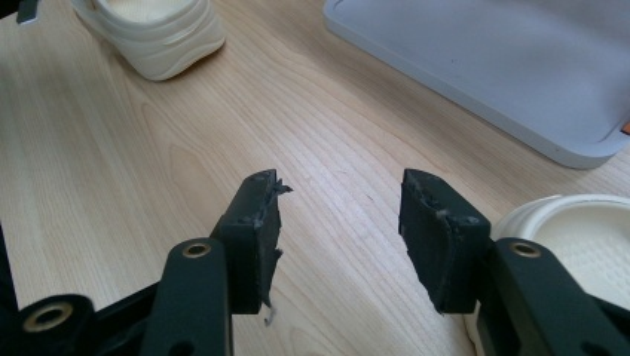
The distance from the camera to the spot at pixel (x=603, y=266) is 5.2 inches.
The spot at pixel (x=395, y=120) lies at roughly 8.9 inches from the camera.
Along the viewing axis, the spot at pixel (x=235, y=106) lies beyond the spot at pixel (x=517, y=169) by 2.3 inches.
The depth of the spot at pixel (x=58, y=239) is 8.4 inches.
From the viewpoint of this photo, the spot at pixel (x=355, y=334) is 6.4 inches away.
